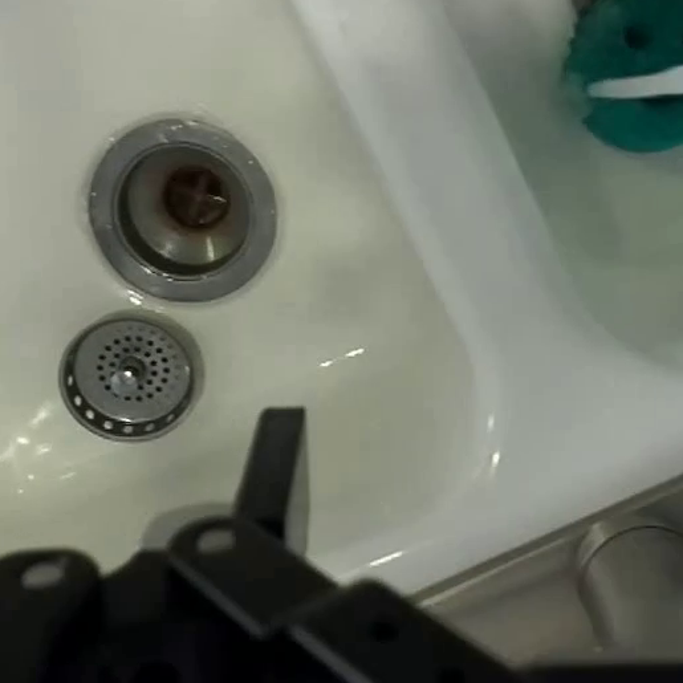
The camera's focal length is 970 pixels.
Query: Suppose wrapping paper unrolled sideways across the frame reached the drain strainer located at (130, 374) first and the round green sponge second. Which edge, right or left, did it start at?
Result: Left
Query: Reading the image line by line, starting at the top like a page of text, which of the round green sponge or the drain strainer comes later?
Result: The drain strainer
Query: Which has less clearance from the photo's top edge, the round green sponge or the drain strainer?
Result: The round green sponge
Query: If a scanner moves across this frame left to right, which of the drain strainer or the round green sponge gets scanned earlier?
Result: The drain strainer
